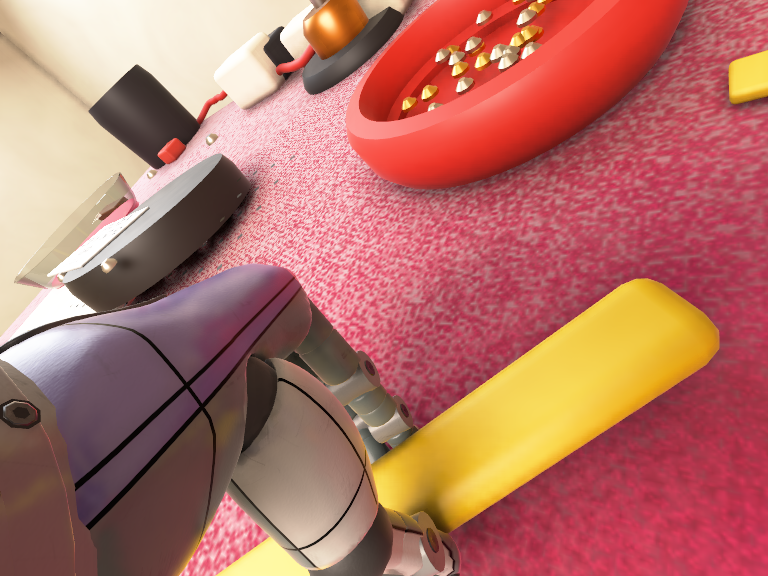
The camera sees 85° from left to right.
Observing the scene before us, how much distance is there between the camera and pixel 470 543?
162 millimetres

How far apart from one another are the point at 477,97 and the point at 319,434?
0.23 metres

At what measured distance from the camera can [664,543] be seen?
0.427ft

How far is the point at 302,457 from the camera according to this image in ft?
0.28

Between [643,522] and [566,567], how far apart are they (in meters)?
0.03

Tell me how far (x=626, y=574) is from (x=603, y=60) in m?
0.24

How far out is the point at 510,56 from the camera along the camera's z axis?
11.92 inches

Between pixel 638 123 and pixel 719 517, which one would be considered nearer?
pixel 719 517

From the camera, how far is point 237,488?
0.275 ft

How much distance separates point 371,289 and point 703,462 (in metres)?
0.20

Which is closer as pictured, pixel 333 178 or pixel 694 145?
pixel 694 145

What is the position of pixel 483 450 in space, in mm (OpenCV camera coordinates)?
(34, 55, 141)

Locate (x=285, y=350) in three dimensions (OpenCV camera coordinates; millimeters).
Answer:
(-27, 17, 114)

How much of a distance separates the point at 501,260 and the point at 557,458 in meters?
0.13

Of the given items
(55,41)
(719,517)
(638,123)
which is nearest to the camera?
(719,517)

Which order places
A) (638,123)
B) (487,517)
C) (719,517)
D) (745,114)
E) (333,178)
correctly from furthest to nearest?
(333,178) > (638,123) > (745,114) > (487,517) > (719,517)

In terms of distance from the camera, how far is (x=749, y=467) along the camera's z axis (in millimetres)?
129

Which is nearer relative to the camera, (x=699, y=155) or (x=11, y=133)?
(x=699, y=155)

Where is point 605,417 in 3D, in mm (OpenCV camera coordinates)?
(70, 41, 131)

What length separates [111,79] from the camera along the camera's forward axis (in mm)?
2094

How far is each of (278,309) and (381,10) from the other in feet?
2.36

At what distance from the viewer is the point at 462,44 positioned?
0.43 meters

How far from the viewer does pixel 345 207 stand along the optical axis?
1.296 feet
